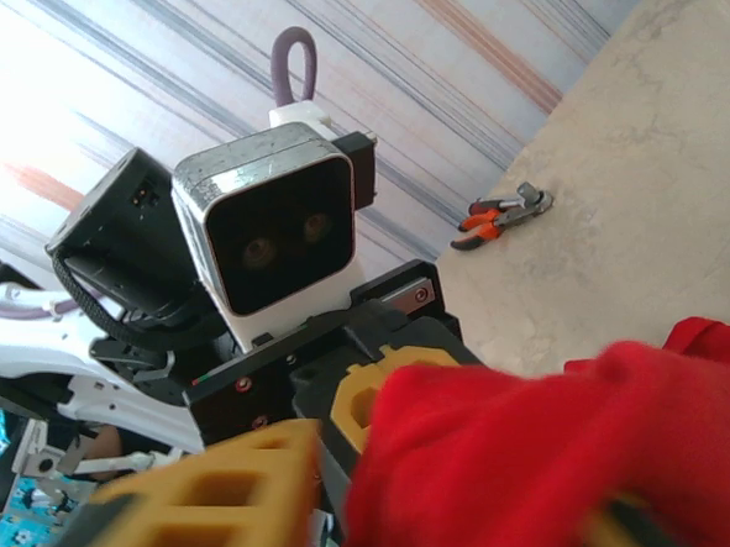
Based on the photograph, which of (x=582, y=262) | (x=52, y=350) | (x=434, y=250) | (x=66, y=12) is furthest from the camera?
(x=434, y=250)

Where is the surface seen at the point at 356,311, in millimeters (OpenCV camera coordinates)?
(-3, 13, 162)

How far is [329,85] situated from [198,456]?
2.217 feet

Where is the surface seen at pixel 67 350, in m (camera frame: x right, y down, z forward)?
(-0.194, 0.050, 0.315)

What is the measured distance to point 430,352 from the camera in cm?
14.3

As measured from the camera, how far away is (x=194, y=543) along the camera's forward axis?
6.1 centimetres

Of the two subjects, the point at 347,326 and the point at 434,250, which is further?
the point at 434,250

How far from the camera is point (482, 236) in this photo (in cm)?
63.1

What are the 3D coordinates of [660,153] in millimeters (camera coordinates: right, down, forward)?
(279, -113, 455)

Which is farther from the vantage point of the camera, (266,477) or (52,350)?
(52,350)

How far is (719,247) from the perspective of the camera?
1.170 feet

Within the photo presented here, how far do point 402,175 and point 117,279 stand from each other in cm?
59.3

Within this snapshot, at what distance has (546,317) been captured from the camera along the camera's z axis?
475 mm

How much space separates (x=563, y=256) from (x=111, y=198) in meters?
0.437

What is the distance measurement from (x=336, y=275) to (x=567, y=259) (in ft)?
1.291

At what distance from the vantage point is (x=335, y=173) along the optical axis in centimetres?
12.7

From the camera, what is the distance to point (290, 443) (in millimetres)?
80

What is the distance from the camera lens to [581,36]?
0.693m

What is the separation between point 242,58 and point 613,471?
2.304ft

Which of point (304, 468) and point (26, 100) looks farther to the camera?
point (26, 100)

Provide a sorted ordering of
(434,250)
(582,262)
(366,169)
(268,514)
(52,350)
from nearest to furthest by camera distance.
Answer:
(268,514) → (366,169) → (52,350) → (582,262) → (434,250)

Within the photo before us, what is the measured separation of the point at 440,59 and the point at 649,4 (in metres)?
0.266

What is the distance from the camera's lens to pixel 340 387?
13.5cm
